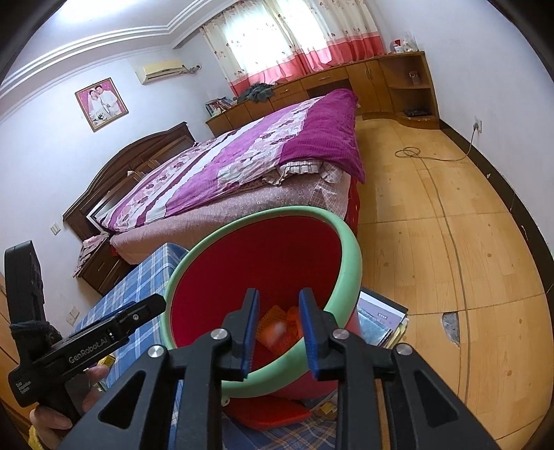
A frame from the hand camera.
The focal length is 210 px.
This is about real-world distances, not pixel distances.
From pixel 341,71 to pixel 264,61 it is 1.24 m.
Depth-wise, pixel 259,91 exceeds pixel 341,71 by 0.51 m.
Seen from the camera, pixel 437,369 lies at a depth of 0.42 m.
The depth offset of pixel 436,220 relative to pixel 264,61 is -1.53 m.
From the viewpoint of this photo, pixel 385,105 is 1.92 m away.
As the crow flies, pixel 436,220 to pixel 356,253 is 0.96 m.
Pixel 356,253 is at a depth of 0.17 m.
